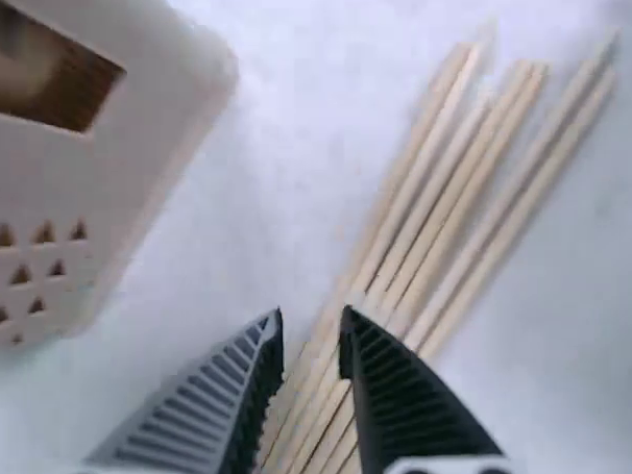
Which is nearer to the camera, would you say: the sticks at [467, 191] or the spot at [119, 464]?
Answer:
the spot at [119, 464]
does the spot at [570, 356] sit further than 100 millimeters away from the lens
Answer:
yes
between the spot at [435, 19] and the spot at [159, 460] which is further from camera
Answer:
the spot at [435, 19]
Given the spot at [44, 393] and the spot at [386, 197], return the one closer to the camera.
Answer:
the spot at [386, 197]
